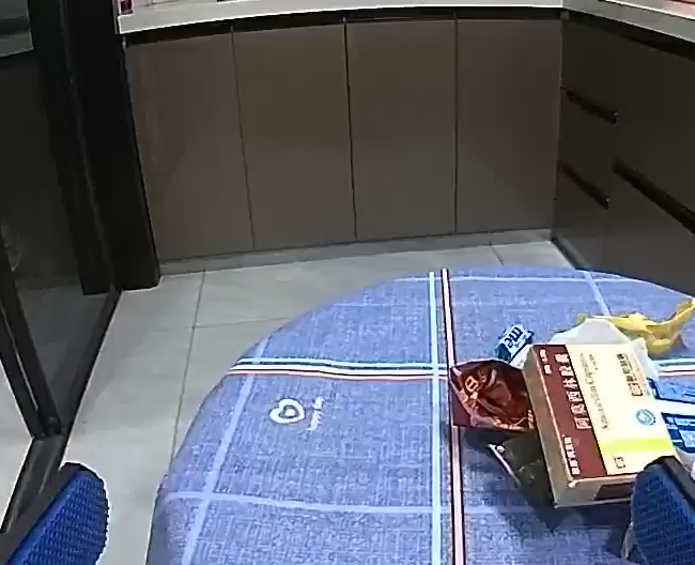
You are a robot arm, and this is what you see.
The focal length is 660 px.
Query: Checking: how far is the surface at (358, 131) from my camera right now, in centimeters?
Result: The camera is 182.4 cm from the surface at (358, 131).
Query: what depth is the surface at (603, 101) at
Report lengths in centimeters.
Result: The surface at (603, 101) sits about 154.2 cm away.
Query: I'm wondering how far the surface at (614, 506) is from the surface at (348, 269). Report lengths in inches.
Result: ~62.0 in
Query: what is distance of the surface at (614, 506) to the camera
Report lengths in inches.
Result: Depth: 15.3 in.
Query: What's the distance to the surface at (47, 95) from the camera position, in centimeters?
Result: Its depth is about 151.5 cm.
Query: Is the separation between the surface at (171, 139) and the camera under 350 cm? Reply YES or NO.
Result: YES
